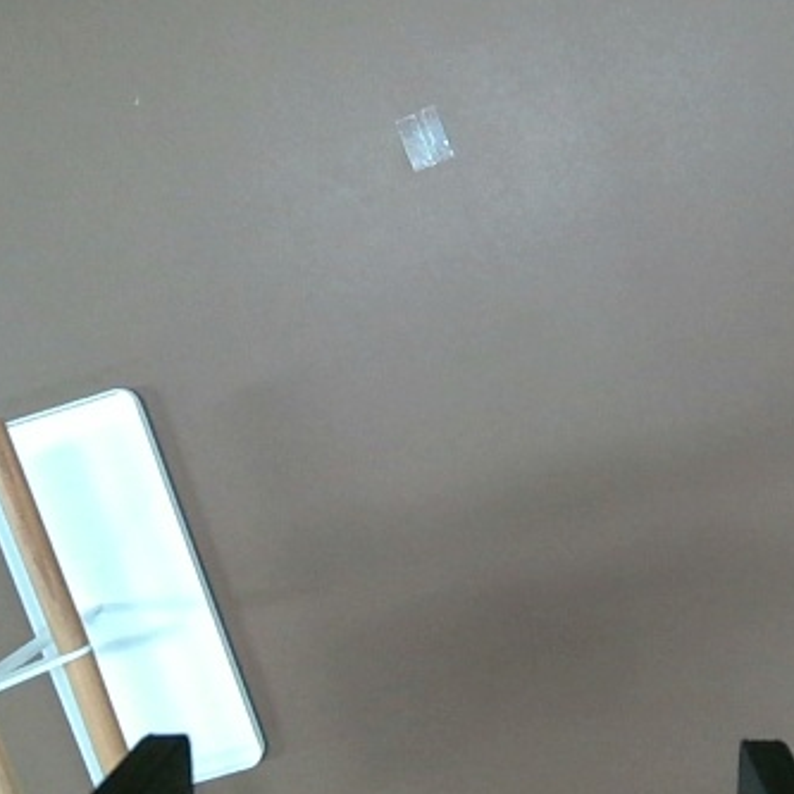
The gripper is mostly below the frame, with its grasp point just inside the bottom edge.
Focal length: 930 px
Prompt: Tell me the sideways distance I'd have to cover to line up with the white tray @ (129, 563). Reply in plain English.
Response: For the white tray @ (129, 563): 22.6 cm to the left.

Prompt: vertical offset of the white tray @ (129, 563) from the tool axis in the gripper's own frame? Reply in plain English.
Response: The up/down offset of the white tray @ (129, 563) from the tool axis, in the end effector's frame, is 6.3 cm down.

